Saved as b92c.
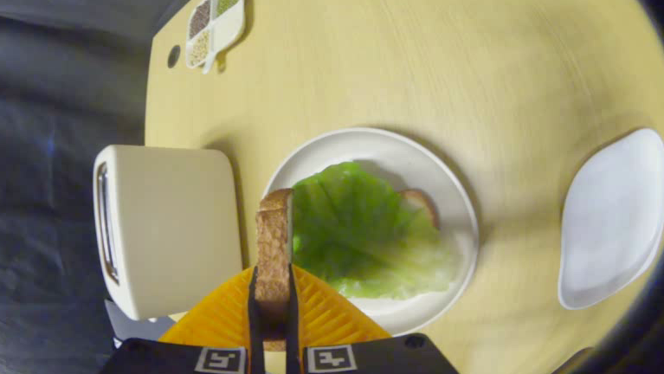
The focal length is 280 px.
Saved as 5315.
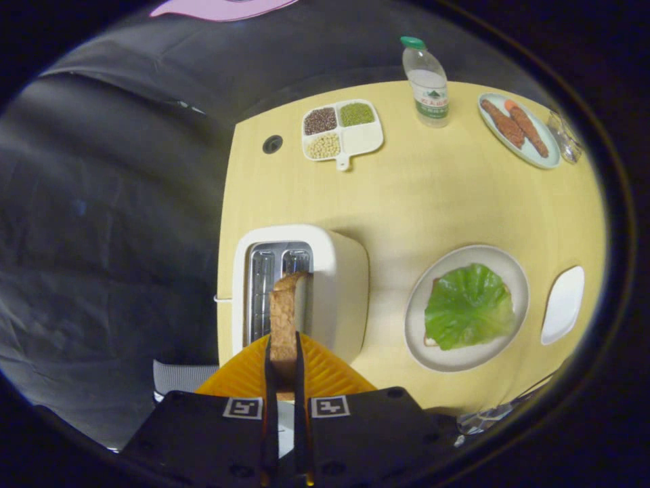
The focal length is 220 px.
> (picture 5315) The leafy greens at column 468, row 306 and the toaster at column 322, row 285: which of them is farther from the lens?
leafy greens
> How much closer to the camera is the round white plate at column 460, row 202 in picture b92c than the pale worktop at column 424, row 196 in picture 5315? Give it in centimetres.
12.4
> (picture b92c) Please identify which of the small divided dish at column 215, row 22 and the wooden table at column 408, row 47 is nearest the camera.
wooden table
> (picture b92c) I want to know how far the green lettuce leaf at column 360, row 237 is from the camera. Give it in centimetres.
21.3
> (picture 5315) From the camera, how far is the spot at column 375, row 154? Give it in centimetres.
36.3
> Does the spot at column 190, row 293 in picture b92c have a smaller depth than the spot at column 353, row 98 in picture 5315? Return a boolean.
True
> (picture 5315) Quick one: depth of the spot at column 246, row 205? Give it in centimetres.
46.1
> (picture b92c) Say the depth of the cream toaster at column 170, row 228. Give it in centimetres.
25.6
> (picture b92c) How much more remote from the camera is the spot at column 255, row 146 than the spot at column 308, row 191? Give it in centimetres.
10.8
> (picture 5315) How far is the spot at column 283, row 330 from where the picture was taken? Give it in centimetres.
12.0
